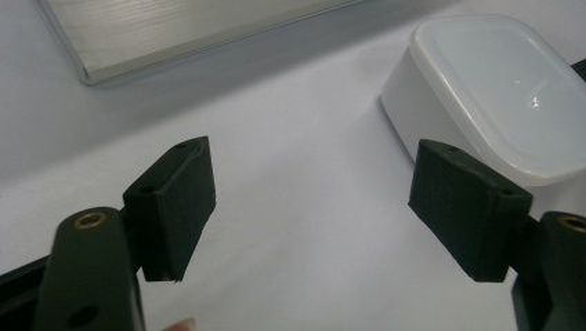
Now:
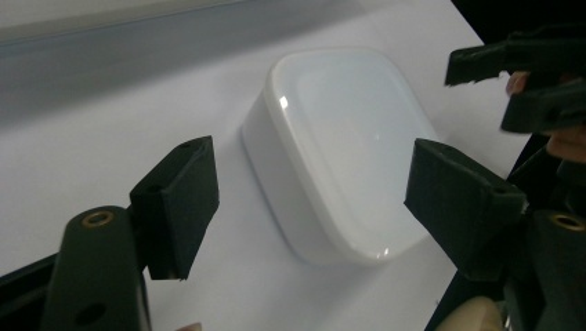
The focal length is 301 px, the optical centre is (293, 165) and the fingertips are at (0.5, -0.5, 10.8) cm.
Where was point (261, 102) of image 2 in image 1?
[406, 59]
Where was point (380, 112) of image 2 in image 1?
[517, 61]
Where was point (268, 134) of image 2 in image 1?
[413, 86]
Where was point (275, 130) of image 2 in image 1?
[421, 78]
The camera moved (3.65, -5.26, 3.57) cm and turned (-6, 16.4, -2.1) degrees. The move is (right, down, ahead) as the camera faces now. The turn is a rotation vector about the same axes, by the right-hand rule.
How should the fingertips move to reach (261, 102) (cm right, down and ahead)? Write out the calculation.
Match in image 1: (406, 59)
Lens distortion: small
With the camera's turn undone = (406, 59) rotated by (6, -16.4, 2.1) degrees = (322, 33)
Parallax in y = 33 − 102 = -69 px
Pixels from centre = 33 − 165 = -132 px
Depth = (focal length × move down − pixels from centre × move ahead) / parallax = (301 × (-5.26) − (-132) × 3.57) / (-69) = (-1583.26 − (-471.24)) / (-69) = -1112.02 / (-69) = 16.1 cm
Right of the camera = (x − centre x) × depth / focal length = (261 − 293) × 16.1 / 301 = -1.7 cm
Down from the camera = (y − centre y) × depth / focal length = (102 − 165) × 16.1 / 301 = -3.4 cm
From the fingertips = (right, down, depth) − fingertips = (-1.7, -3.4, 16.1) − (0.5, -0.5, 10.8) = (-2.2, -2.9, 5.3) cm
Between the fingers? no
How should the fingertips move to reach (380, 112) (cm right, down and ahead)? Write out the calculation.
Match in image 1: (517, 61)
Lens distortion: small
With the camera's turn undone = (517, 61) rotated by (6, -16.4, 2.1) degrees = (413, 49)
Parallax in y = 49 − 112 = -63 px
Pixels from centre = 49 − 165 = -116 px
Depth = (focal length × move down − pixels from centre × move ahead) / parallax = (301 × (-5.26) − (-116) × 3.57) / (-63) = (-1583.26 − (-414.12)) / (-63) = -1169.14 / (-63) = 18.6 cm
Right of the camera = (x − centre x) × depth / focal length = (380 − 293) × 18.6 / 301 = 5.4 cm
Down from the camera = (y − centre y) × depth / focal length = (112 − 165) × 18.6 / 301 = -3.3 cm
From the fingertips = (right, down, depth) − fingertips = (5.4, -3.3, 18.6) − (0.5, -0.5, 10.8) = (4.9, -2.8, 7.8) cm
Between the fingers? no
